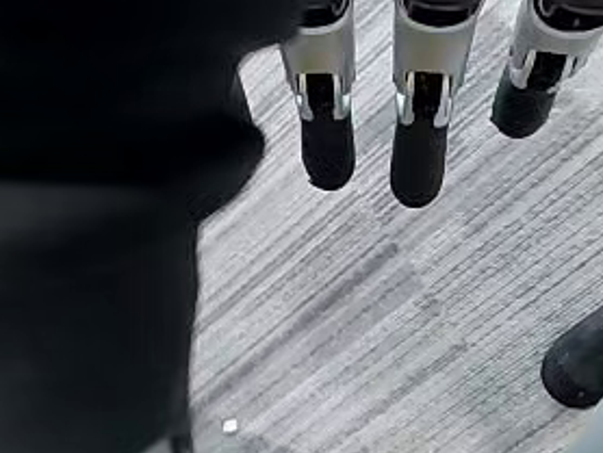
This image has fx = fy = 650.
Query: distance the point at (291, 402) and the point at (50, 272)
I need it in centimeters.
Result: 61.0 cm
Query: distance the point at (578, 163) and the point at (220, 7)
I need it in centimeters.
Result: 52.9 cm
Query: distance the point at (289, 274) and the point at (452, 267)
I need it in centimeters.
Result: 16.4 cm
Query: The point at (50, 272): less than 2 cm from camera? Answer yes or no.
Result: no
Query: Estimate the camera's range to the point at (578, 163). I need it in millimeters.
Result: 522 mm
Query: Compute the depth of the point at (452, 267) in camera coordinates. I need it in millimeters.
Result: 569 mm
